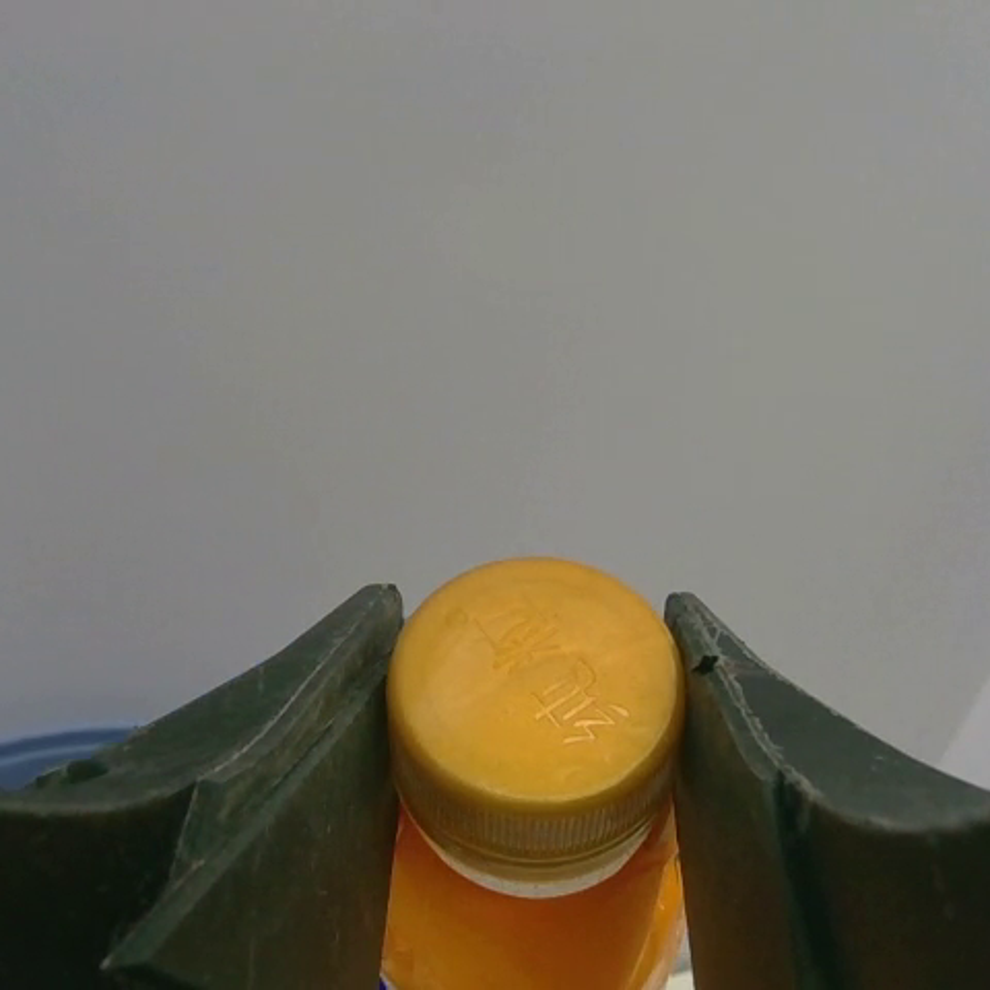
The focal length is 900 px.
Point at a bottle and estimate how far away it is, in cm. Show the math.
Location: (535, 689)
Edges: (394, 774), (671, 774)
Apparent span = 671 - 394 = 277 px
Real span ≈ 3.3 cm
Depth = focal length × real span / apparent span = 900 × 3.3 / 277 = 10.7 cm
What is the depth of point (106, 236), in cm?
31.7
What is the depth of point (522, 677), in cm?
10.8
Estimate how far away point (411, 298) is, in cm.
38.0
